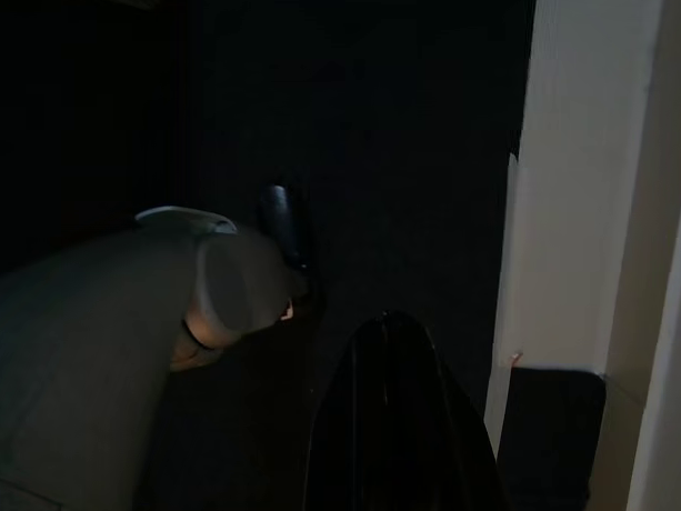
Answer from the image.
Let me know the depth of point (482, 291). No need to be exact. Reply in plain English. Approximately 683 mm.
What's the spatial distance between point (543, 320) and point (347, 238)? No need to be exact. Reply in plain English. Estimated: 308 mm.
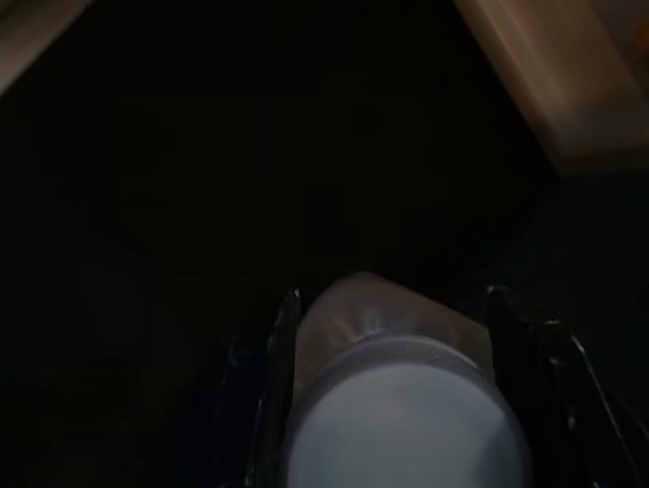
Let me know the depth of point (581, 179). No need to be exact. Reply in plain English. Approximately 294 mm.
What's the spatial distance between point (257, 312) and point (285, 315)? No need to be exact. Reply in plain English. Estimated: 6 mm.
